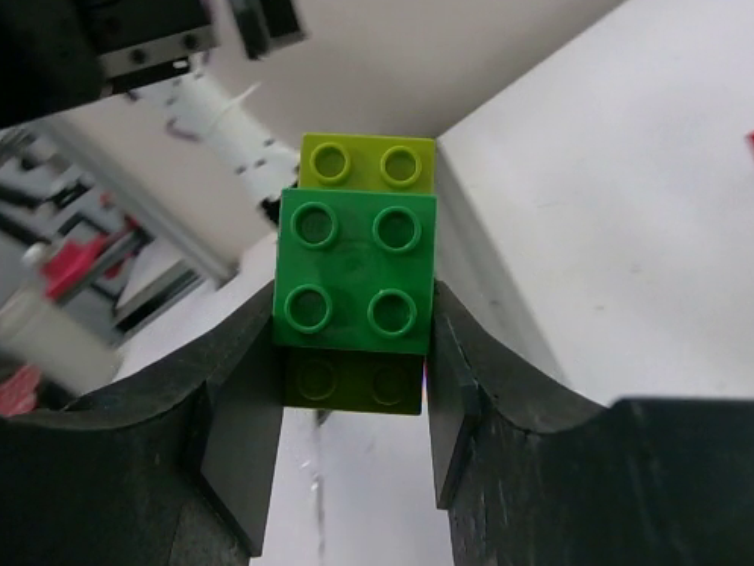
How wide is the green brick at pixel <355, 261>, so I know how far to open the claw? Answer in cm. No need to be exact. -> 3 cm
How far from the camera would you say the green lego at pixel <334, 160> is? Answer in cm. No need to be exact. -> 14 cm
